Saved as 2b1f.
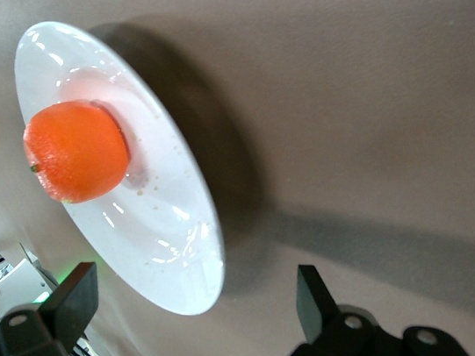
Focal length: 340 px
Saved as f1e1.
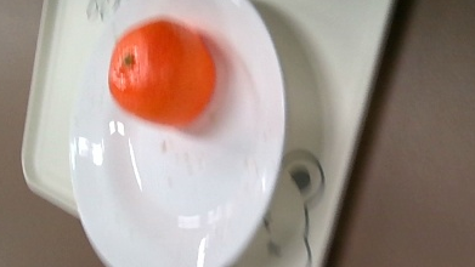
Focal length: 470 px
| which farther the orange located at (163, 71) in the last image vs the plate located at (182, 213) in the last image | the plate |
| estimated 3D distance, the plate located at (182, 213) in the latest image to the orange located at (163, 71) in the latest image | 10.5 cm |
